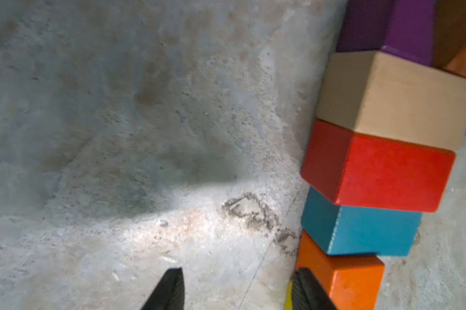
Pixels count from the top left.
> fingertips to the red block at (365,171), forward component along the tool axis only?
0.027 metres
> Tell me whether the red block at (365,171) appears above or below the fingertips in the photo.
above
